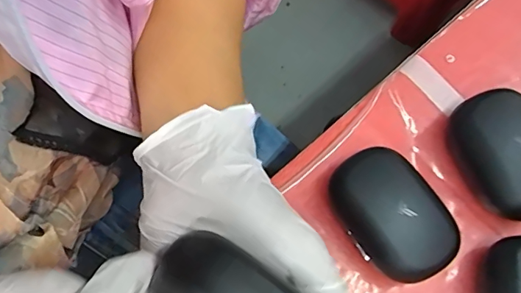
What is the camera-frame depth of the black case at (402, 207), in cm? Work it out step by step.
Opposite edges: (349, 157), (436, 273)
Real span across the line of sight ≈ 9.2 cm
Apparent span = √((436 − 349)² + (273 − 157)²) = 145 px
Focal length ≈ 450 px
Depth = focal length × real span ÷ apparent span = 450 × 9.2 ÷ 145 = 28.6 cm
